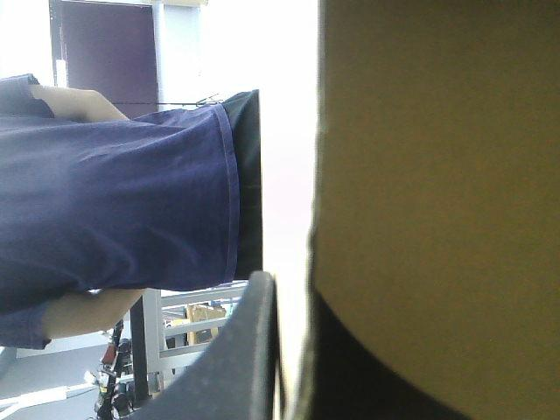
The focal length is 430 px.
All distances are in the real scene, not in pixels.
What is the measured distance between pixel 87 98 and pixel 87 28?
4357 mm

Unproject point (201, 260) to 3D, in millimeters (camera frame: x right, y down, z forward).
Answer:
(-142, 136, 820)

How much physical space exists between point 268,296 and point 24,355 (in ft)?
15.26

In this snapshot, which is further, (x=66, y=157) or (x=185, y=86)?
(x=185, y=86)

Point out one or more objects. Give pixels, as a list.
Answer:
- board [437, 175]

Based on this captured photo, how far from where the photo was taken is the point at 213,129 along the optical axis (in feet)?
2.76

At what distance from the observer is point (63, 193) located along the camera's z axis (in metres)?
0.75

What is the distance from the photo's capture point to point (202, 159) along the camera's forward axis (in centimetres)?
81.2

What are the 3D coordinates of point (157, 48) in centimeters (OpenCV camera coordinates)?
(-134.5, -157.5, 488.9)

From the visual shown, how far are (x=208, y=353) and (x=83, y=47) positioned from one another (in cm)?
530.8

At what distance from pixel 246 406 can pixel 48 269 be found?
2.654ft

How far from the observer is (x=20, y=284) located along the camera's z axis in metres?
0.76

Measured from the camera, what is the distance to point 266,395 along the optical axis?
0.222 ft

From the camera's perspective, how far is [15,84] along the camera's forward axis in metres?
0.89

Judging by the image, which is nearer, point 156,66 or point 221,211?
point 221,211

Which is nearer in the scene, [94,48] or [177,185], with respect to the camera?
[177,185]

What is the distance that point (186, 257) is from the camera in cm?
81.0

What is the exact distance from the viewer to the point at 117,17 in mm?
4782
